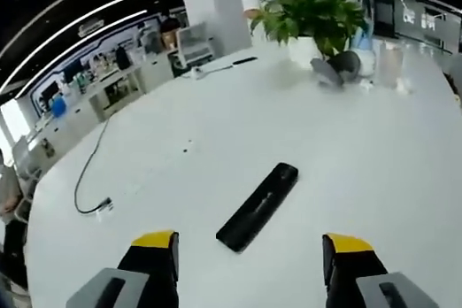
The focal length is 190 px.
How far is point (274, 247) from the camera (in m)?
0.201
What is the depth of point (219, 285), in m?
0.170
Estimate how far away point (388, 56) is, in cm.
40.8
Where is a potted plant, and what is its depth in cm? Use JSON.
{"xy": [316, 21], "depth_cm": 44.1}
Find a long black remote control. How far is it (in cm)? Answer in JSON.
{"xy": [247, 222], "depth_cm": 22.5}
